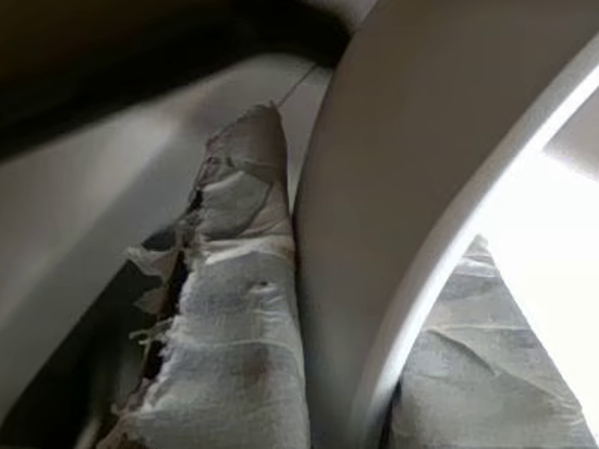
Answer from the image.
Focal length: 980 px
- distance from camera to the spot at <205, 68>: 42.9cm
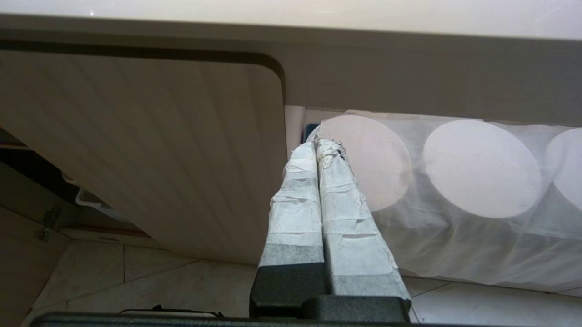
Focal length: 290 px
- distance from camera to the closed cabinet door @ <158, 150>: 39.8cm
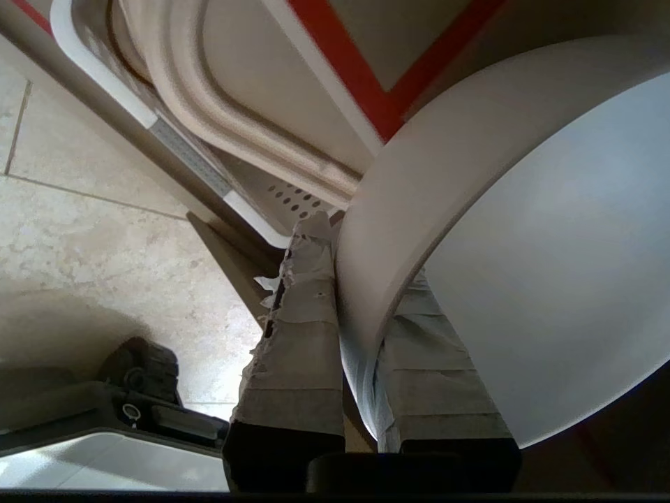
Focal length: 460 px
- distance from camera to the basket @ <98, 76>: 27.5cm
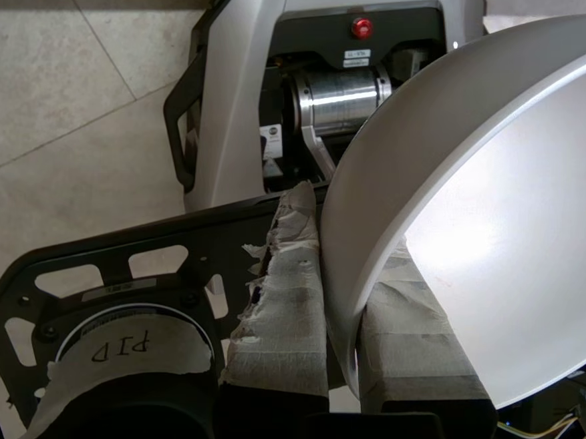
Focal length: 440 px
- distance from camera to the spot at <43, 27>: 71.4cm
